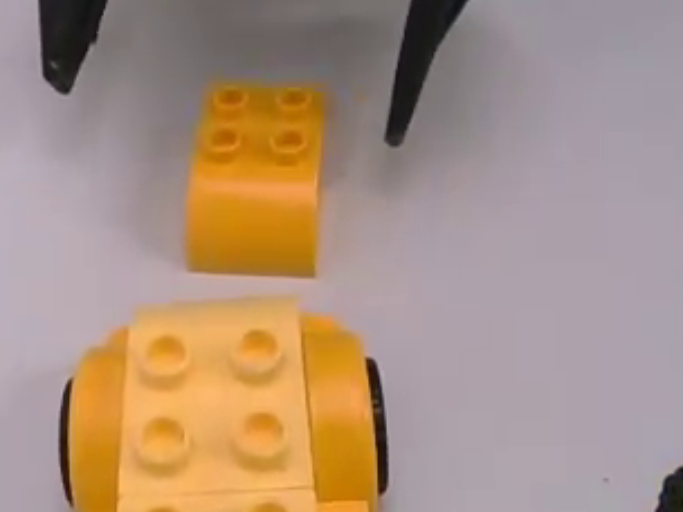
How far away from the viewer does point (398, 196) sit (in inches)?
9.35

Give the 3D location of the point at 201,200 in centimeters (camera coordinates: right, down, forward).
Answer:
(-3.4, -1.3, 21.0)

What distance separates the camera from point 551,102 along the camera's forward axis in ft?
0.864

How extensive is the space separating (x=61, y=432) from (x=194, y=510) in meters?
0.040

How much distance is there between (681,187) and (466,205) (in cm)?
5.7

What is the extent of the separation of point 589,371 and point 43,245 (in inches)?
5.39

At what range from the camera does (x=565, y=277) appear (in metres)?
0.221

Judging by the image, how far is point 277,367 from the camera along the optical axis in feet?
0.502

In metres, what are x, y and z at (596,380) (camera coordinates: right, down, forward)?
(0.055, 0.027, 0.203)

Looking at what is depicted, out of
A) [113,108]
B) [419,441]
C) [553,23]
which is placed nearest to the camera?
[419,441]

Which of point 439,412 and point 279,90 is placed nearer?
point 439,412

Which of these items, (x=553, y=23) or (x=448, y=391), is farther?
(x=553, y=23)

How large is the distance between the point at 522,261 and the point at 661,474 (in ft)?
0.193

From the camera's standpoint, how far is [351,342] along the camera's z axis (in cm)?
17.3

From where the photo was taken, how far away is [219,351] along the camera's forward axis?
0.156 meters

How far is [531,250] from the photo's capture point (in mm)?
227

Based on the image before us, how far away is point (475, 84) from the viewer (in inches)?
10.57

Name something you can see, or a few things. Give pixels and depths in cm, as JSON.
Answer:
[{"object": "block", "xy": [252, 198], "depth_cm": 20.9}]
